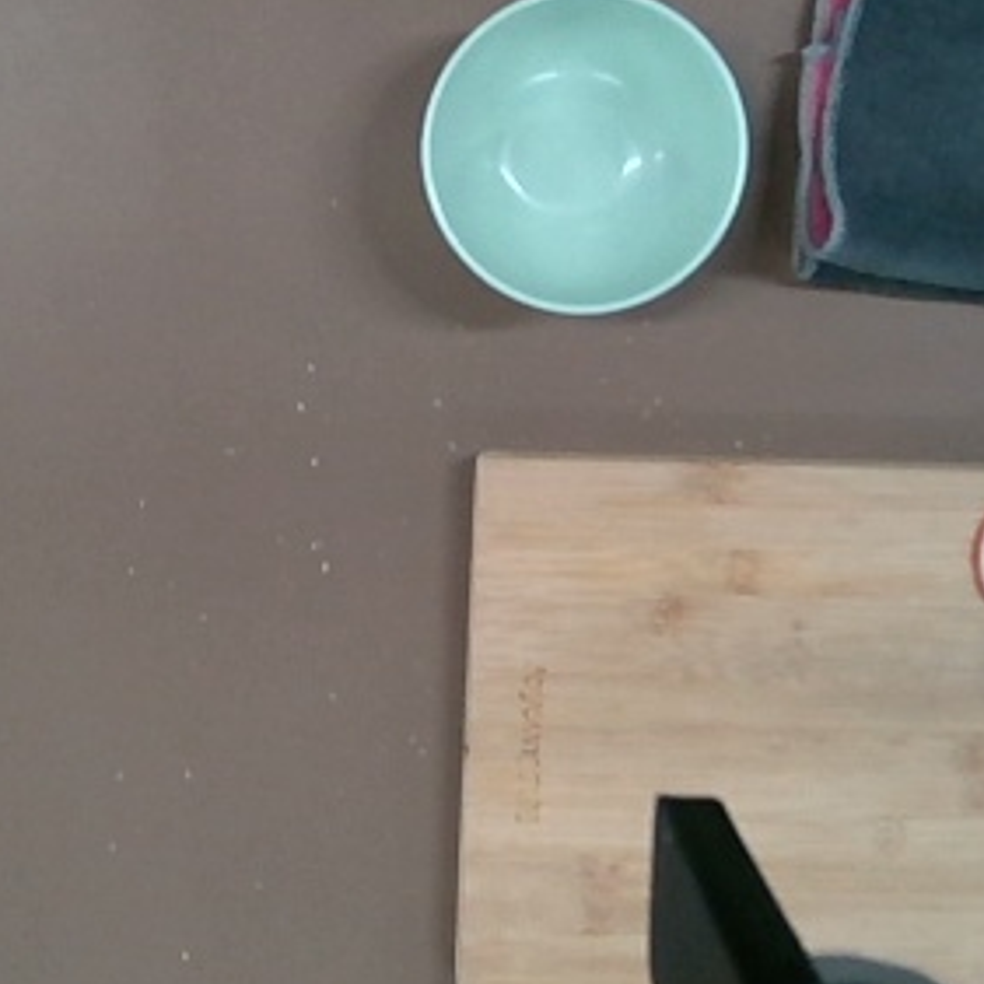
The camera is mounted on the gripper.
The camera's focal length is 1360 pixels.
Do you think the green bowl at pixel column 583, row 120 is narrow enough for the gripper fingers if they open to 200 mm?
yes
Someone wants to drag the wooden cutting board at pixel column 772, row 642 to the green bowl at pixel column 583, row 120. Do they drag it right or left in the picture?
left
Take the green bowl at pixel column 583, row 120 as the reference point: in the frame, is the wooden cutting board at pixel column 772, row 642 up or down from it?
down
